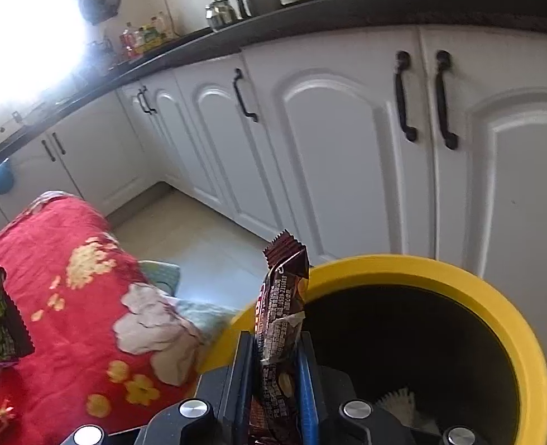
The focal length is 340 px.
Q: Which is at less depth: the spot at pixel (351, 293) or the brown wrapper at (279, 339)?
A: Comparing how far the spot at pixel (351, 293) and the brown wrapper at (279, 339) are from the camera, the nearer is the brown wrapper at (279, 339).
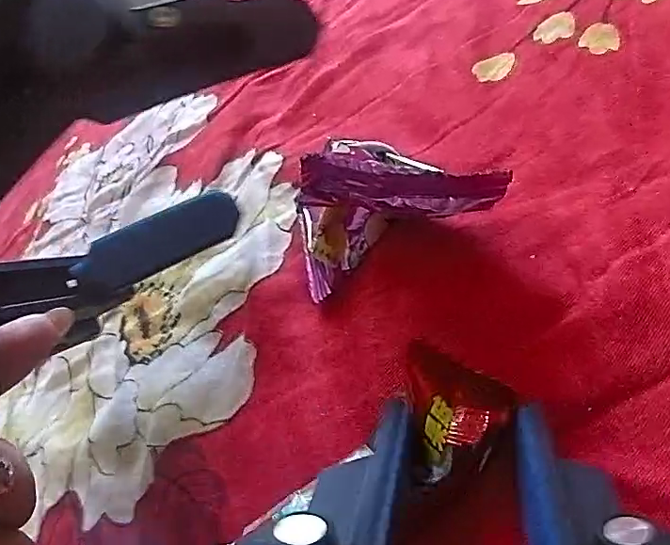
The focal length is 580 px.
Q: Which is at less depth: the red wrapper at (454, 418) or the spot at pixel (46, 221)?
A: Comparing how far the red wrapper at (454, 418) and the spot at pixel (46, 221) are from the camera, the nearer is the red wrapper at (454, 418).
